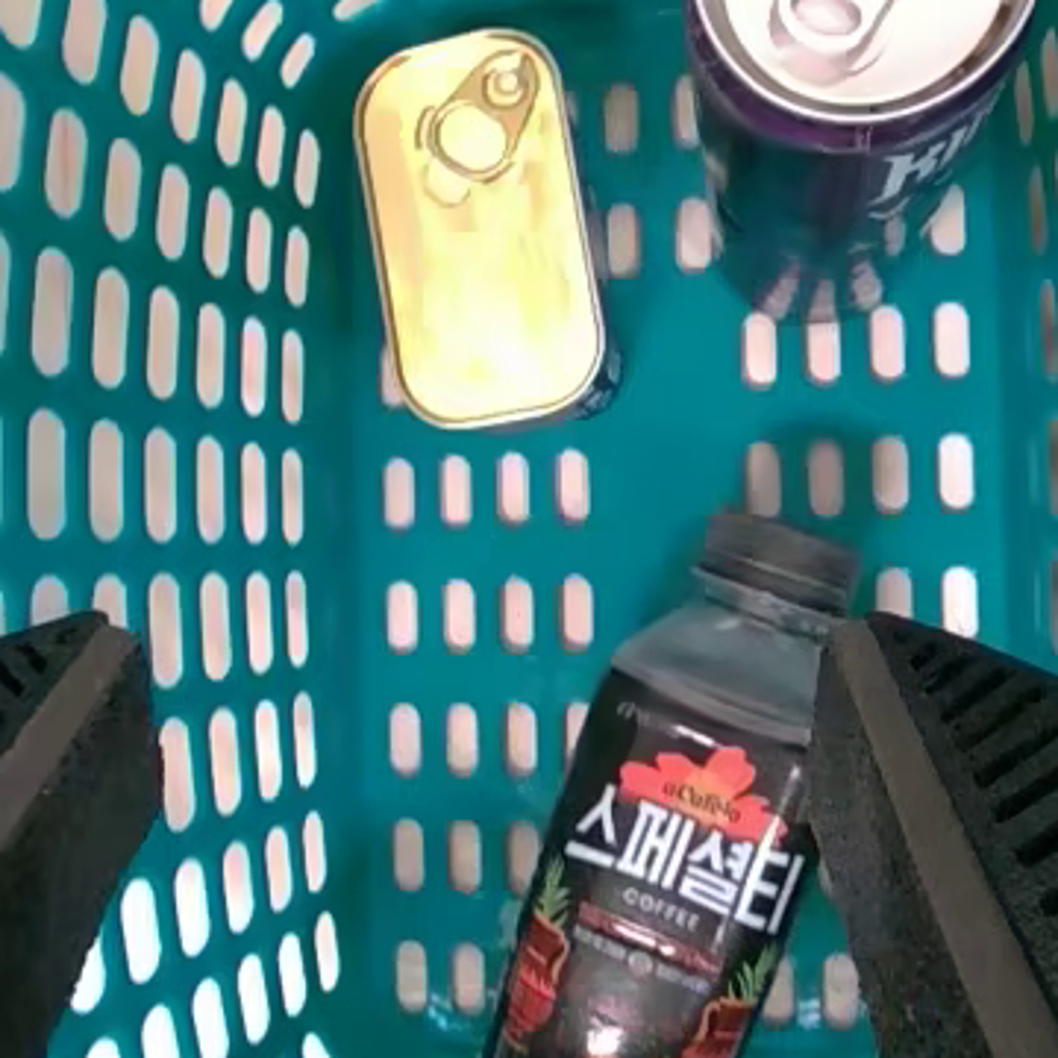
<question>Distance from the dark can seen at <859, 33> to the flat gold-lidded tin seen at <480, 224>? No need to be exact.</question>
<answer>133 millimetres</answer>
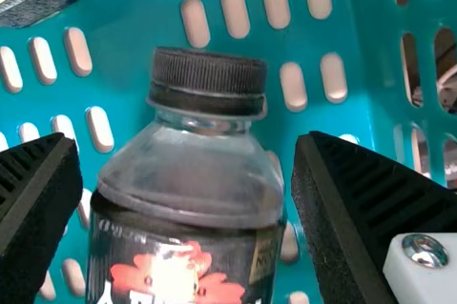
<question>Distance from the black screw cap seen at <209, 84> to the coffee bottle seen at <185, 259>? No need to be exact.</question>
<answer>52 millimetres</answer>
